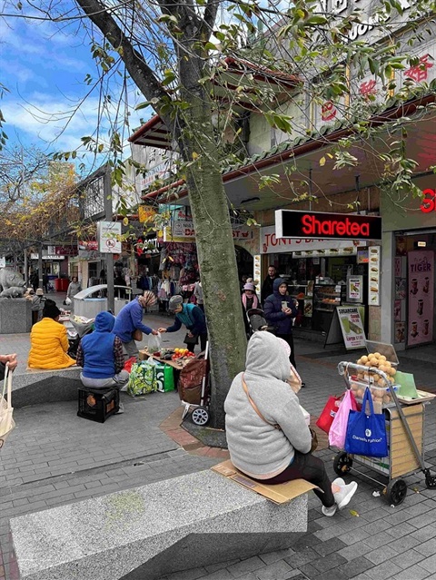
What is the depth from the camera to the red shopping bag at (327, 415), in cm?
402.7
